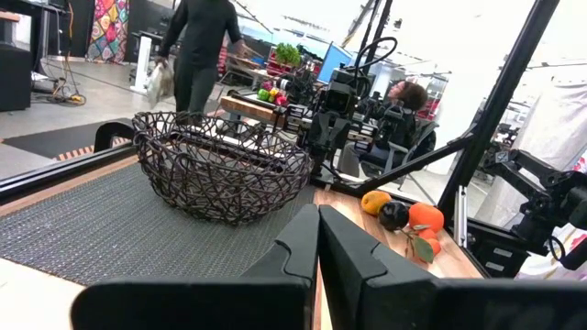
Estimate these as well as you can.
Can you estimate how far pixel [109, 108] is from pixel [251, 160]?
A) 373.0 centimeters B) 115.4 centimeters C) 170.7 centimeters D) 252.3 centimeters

A)

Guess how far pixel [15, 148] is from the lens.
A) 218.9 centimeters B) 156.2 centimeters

A)

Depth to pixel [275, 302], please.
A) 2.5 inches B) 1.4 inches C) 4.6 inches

B)

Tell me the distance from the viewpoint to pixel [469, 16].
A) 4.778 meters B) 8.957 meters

A)

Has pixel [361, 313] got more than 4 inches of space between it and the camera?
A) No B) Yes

A)

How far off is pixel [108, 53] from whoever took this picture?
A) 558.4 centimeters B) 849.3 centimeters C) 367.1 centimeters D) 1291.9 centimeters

A)

